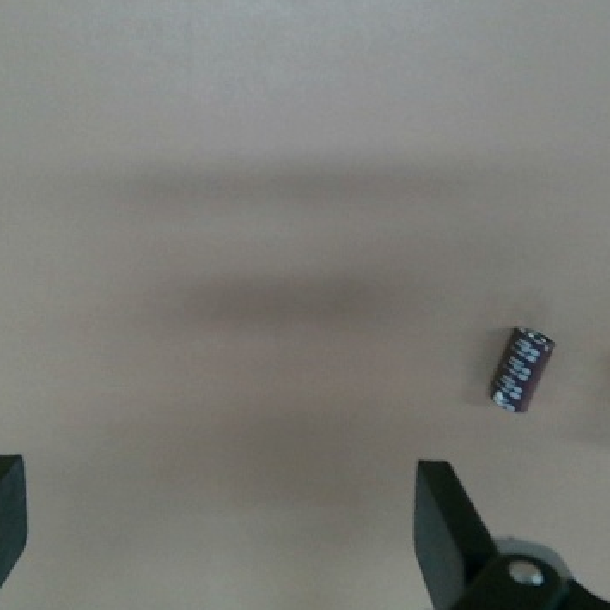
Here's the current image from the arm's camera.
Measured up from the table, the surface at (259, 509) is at 0.0 in.
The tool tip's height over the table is 14.1 in.
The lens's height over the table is 19.8 in.
